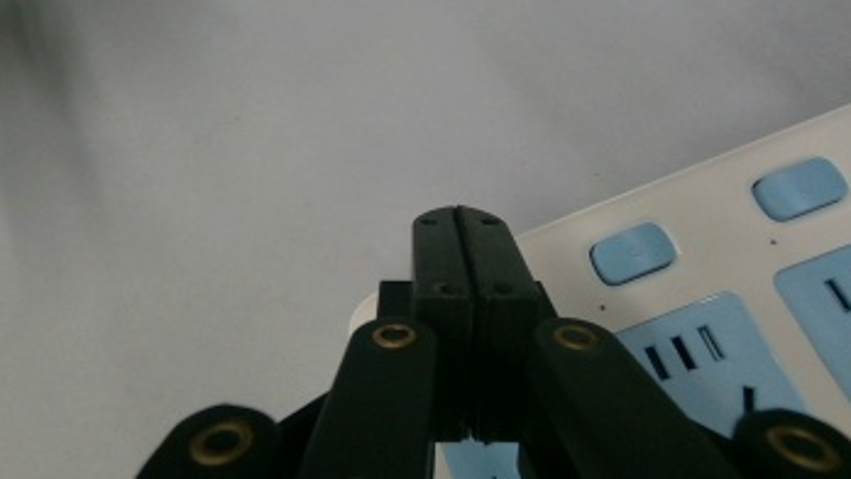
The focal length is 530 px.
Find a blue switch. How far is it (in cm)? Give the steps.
Position in the image: (805, 186)
Endpoints: (761, 204), (840, 173)
Size in pixels = √((840 - 761)² + (204 - 173)²) = 85 px
Actual size ≈ 1.9 cm
Depth = focal length × actual size / size in pixels = 530 × 1.9 / 85 = 11.8 cm
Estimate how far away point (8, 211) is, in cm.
22.0
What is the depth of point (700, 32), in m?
0.176
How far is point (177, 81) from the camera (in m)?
0.224
